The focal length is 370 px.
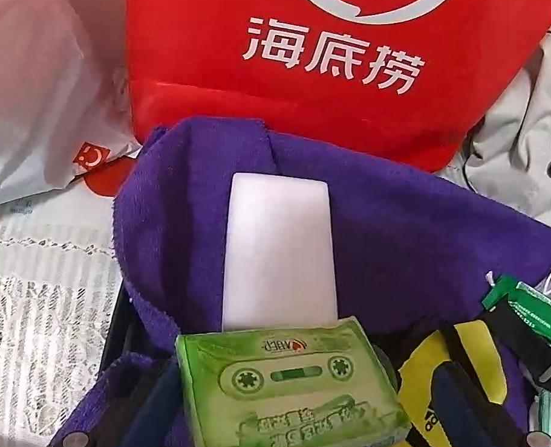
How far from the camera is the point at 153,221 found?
164mm

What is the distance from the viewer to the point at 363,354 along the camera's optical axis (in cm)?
12.6

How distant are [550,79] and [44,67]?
325mm

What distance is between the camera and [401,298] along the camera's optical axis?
0.682ft

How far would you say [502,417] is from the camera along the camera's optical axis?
70mm

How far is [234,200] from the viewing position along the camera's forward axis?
179 millimetres

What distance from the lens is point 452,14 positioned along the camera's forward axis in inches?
6.01

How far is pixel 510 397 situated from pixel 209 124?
25.0cm

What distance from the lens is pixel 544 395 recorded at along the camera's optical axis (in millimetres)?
155

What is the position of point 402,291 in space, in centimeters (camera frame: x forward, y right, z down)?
(21.1, 7.6, 4.0)

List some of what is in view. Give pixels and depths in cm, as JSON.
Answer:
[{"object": "green tissue pack", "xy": [293, 400], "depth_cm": 10.4}]

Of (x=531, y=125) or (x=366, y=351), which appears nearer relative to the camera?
(x=366, y=351)

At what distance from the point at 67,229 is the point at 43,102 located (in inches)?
2.88

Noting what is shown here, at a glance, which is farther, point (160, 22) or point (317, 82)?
point (317, 82)

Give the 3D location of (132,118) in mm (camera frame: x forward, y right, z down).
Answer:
(227, -95, -71)

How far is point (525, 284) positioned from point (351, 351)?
0.621 ft

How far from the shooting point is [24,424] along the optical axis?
0.422 feet
